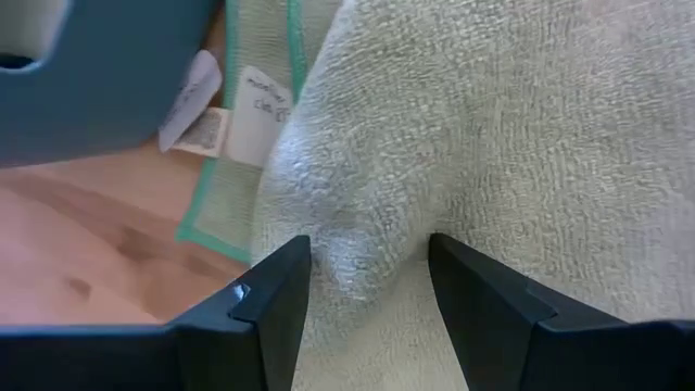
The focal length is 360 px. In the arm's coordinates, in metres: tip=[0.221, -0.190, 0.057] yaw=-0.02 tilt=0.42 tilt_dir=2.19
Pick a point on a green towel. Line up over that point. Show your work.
Green towel: pixel (510, 129)
Spot straight below the gripper: (380, 254)
Error right in the image ≈ 0.036 m
Error up in the image ≈ 0.037 m
Image right, in the arm's axes = (cos(yaw), sin(yaw)) = (cos(-0.02), sin(-0.02)) = (1.000, -0.020)
Image up, in the arm's axes = (-sin(yaw), cos(yaw)) = (0.020, 1.000)
Move = error right × image right + error up × image up = 0.036 × (1.000, -0.020) + 0.037 × (0.020, 1.000) = (0.037, 0.036) m
Goal = tip + move = (0.221, -0.190) + (0.037, 0.036) = (0.258, -0.154) m
Length of the move = √(0.037² + 0.036²) = 0.052 m
Lined up already (within 0.02 m)? 0.052 ≥ 0.02, so no
